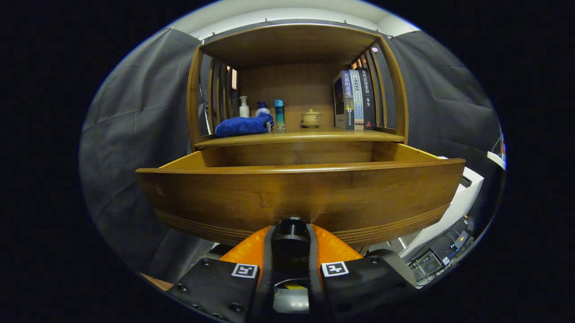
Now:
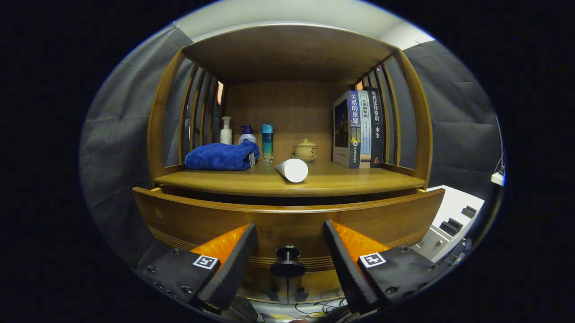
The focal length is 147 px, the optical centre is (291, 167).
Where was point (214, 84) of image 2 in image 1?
[229, 71]
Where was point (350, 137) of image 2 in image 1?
[345, 105]
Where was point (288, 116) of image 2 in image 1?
[295, 93]
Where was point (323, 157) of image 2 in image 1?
[327, 123]
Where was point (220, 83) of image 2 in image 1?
[233, 70]
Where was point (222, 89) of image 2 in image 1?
[236, 75]
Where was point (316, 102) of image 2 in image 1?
[318, 81]
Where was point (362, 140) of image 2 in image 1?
[355, 108]
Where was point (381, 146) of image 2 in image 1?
[372, 113]
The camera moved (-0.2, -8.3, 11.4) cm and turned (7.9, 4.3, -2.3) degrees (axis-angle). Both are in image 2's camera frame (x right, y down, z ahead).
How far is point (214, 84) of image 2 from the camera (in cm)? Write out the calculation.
Same point in image 1: (229, 71)
Lens distortion: too large to triangulate
Estimated depth ≈ 45.1 cm
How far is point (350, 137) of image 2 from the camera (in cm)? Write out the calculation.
Same point in image 1: (345, 105)
Lens distortion: too large to triangulate
Estimated depth ≈ 38.5 cm
